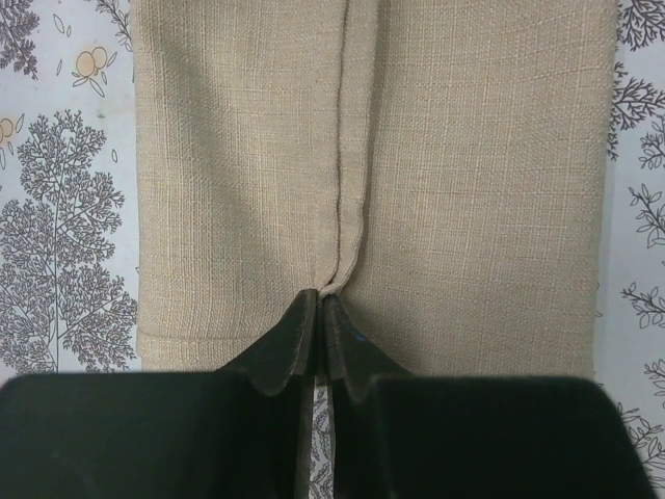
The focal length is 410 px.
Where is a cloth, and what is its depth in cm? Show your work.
Pixel: (393, 155)
Opposite edges: (138, 187), (601, 187)
Apparent span = 601 − 138 = 463 px
True span ≈ 15.7 cm
Distance = focal length × true span / apparent span = 410 × 15.7 / 463 = 13.9 cm
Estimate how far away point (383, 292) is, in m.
0.15
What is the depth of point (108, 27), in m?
0.17
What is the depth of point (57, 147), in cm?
18.1
